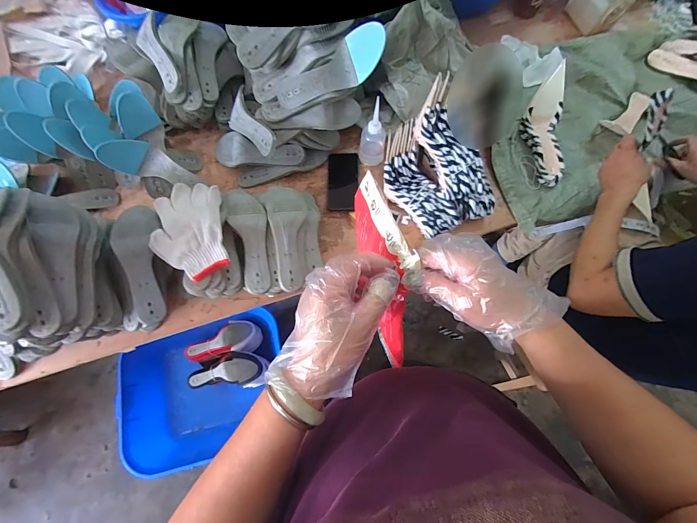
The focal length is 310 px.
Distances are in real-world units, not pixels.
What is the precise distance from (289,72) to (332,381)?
0.650 metres

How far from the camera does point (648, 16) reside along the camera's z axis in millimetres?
946

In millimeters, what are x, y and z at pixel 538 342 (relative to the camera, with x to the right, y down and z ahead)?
(172, 73, 283)

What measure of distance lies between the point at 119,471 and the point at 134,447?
24.1 centimetres

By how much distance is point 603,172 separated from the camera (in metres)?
0.705

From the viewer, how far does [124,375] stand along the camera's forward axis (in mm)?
1162

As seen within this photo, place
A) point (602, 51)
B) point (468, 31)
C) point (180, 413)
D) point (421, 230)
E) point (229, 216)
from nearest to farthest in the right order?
point (229, 216) < point (421, 230) < point (602, 51) < point (468, 31) < point (180, 413)

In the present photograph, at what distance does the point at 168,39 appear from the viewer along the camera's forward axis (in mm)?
693

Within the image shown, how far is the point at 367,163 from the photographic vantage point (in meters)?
0.799

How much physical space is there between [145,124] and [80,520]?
148.4cm

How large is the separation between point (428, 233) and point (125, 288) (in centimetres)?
65.4

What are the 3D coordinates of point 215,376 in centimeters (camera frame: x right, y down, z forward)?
(-50.2, 43.2, 118.1)

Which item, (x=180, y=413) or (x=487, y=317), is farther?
(x=180, y=413)

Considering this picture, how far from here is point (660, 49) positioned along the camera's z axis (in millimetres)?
893

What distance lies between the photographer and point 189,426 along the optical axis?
1.250m

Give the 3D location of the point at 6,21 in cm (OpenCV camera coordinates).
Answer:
(-93.4, -65.6, 85.6)

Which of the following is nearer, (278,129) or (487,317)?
(487,317)

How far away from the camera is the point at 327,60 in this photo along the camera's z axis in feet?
2.111

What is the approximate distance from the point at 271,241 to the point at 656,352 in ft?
2.998

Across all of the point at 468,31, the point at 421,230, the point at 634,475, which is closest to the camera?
the point at 634,475

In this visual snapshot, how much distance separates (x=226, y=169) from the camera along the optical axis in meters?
0.816

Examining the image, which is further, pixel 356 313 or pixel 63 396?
pixel 63 396

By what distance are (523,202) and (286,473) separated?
0.764 meters
